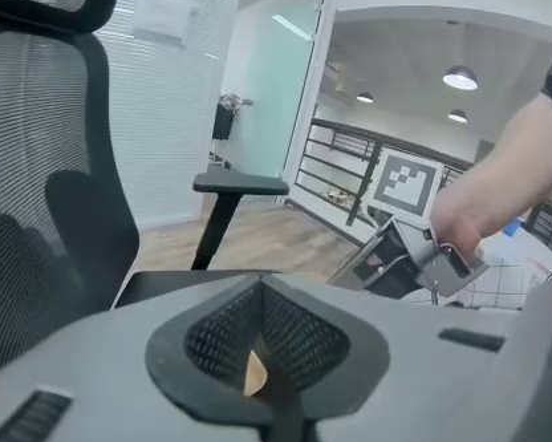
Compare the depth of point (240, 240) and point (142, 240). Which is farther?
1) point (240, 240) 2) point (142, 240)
1) point (240, 240)
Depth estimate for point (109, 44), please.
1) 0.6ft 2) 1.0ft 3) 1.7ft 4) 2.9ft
3) 1.7ft
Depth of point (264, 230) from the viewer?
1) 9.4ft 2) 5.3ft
2) 5.3ft
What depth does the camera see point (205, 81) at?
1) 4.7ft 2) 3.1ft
2) 3.1ft
